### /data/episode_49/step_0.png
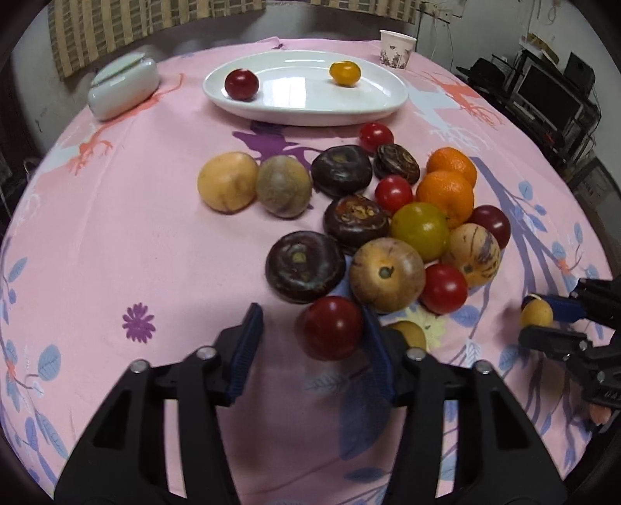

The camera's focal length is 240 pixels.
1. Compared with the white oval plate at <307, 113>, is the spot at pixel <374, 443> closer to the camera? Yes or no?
Yes.
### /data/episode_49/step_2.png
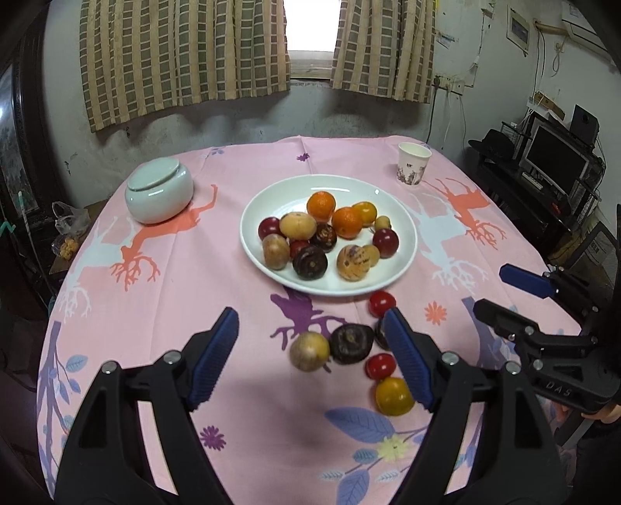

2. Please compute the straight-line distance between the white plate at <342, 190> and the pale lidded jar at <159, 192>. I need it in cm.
About 32.1 centimetres.
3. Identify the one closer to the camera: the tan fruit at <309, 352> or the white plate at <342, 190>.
The tan fruit.
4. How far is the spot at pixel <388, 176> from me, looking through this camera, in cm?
About 49.0 centimetres.
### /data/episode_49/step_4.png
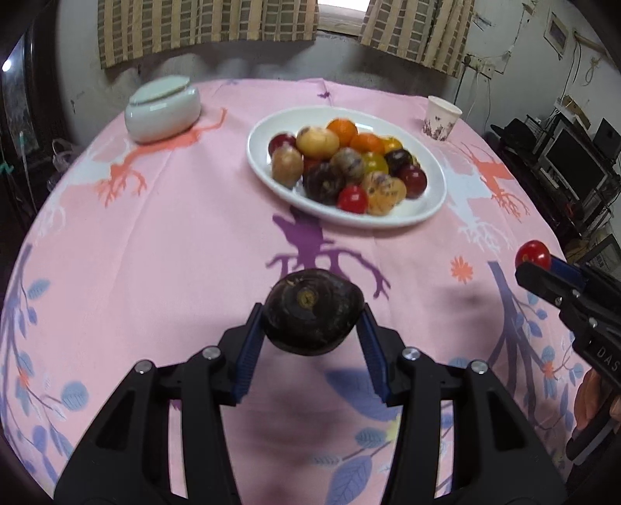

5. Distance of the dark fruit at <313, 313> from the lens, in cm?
About 10.3 centimetres.
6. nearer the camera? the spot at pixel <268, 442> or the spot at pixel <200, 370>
The spot at pixel <200, 370>.
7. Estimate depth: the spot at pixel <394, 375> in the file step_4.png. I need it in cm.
About 7.0 centimetres.
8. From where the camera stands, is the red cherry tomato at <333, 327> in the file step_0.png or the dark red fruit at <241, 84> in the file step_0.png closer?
The red cherry tomato.
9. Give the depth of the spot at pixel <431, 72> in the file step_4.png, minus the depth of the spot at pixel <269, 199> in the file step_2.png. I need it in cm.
39.9 centimetres.
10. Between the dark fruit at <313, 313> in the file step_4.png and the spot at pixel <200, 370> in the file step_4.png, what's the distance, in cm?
About 5.5 centimetres.
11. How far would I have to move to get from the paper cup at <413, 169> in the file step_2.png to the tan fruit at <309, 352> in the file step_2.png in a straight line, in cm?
About 40.0 centimetres.
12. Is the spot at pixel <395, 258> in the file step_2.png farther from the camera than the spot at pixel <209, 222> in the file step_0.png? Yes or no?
Yes.
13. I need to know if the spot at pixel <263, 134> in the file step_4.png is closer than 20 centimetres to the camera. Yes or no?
No.
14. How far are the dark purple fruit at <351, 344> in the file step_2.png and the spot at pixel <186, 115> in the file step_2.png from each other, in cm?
About 106.0 centimetres.
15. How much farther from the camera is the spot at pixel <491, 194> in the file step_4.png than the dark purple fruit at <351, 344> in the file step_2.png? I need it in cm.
8.8 centimetres.
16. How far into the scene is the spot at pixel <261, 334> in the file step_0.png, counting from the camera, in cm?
About 11.7 centimetres.
